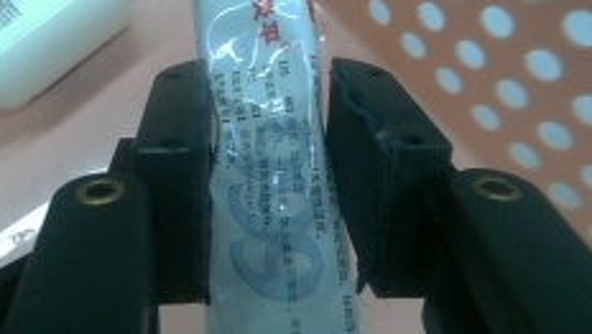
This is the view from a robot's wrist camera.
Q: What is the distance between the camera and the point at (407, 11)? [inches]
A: roughly 6.4 in
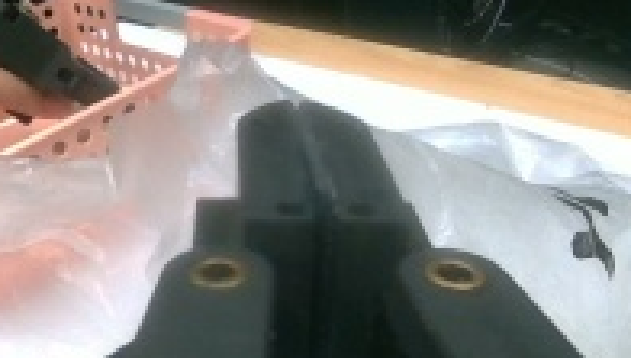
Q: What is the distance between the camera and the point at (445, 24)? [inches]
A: roughly 73.8 in
